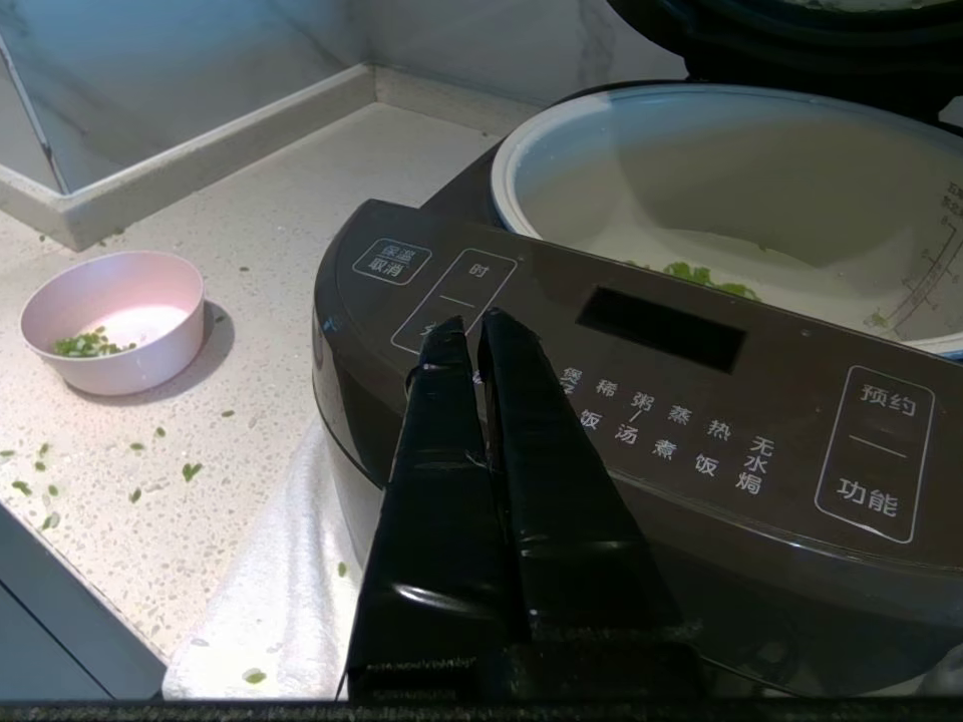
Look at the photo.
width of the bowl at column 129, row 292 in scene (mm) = 119
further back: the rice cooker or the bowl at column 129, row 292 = bowl
